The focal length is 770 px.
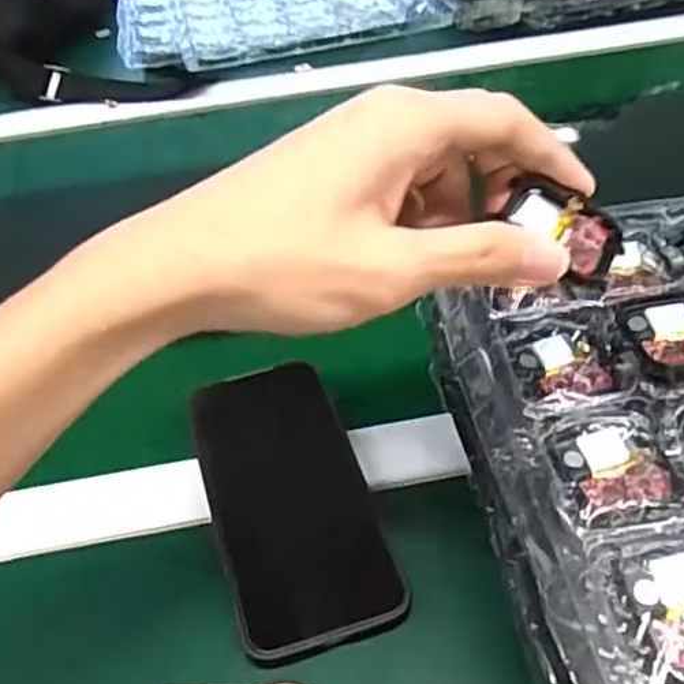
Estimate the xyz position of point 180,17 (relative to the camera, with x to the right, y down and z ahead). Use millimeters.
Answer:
(-167, -336, 790)

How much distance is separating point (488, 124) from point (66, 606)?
11.65 inches

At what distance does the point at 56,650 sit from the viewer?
1.214 ft

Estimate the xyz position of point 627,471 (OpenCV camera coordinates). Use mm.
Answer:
(105, 48, 289)

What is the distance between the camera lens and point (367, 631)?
1.135ft

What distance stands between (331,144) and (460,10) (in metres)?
0.600

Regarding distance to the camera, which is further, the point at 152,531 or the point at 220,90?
the point at 220,90

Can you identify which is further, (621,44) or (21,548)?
(621,44)

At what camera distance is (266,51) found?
2.348 feet

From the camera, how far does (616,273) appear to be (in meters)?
0.373

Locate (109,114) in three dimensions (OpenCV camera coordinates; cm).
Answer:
(-22.1, -21.7, 72.5)

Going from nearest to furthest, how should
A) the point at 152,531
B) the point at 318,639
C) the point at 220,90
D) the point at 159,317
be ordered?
the point at 159,317
the point at 318,639
the point at 152,531
the point at 220,90

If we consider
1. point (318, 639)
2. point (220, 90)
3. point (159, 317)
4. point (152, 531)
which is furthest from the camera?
point (220, 90)

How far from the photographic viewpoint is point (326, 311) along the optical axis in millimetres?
247

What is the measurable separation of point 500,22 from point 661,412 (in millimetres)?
595

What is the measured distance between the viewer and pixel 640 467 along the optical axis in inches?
11.36

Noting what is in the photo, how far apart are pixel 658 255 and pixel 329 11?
504mm

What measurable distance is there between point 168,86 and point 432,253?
1.949 ft

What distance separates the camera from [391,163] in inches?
9.59

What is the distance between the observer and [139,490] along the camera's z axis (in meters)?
0.391

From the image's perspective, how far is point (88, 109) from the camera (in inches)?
28.46

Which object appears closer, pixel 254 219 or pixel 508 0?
pixel 254 219

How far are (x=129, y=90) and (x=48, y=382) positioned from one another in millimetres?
605
